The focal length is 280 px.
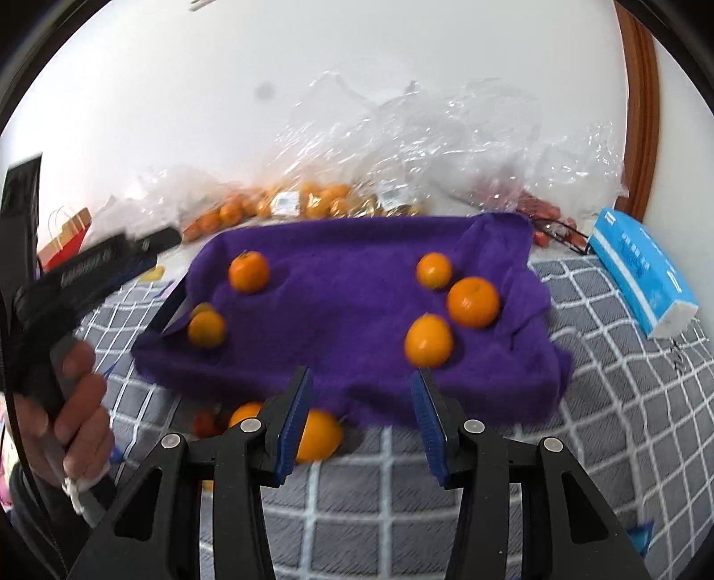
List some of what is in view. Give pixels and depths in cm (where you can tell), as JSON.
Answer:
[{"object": "checked cloth", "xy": [625, 402]}, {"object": "whole towel", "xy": [357, 286], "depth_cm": 25.8}]

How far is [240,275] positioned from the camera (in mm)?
250

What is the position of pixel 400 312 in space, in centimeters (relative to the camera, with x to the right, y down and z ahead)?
(3.1, 0.7, 22.5)

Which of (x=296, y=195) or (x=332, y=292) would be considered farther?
(x=296, y=195)

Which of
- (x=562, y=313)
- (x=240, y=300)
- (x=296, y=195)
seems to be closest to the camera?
(x=562, y=313)

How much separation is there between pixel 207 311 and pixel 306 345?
0.309 feet

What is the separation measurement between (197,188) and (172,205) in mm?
48

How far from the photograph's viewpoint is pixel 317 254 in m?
0.306

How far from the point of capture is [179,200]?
1.080 ft

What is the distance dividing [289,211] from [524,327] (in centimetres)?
34.4

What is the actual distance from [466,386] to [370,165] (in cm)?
32.9

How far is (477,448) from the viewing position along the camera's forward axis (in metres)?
0.064

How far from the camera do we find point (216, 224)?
41.0 centimetres

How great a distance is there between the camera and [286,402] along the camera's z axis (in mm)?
86

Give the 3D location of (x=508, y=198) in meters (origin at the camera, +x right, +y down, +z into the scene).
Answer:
(0.184, -0.133, 0.293)

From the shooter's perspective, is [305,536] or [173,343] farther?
[173,343]

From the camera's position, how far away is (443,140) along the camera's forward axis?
10.95 inches

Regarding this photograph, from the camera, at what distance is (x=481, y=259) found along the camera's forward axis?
0.789 feet
